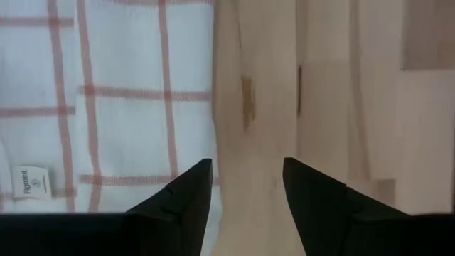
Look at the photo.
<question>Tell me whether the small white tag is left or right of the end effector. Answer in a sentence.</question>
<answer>From the hand's current position, the small white tag is to the left.</answer>
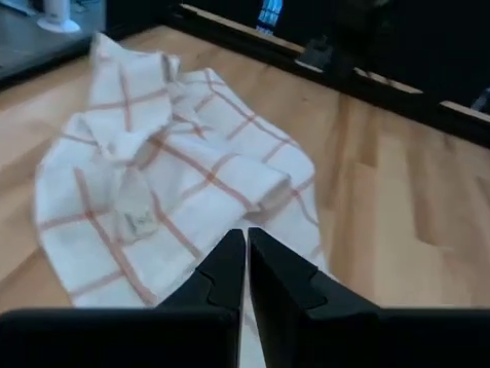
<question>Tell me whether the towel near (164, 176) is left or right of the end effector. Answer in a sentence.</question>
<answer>From the hand's current position, the towel near (164, 176) is to the left.</answer>
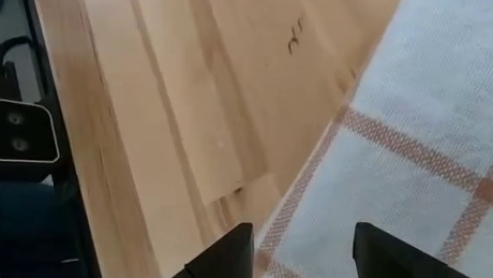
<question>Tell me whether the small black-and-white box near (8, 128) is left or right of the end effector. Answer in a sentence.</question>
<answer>From the hand's current position, the small black-and-white box near (8, 128) is to the left.</answer>
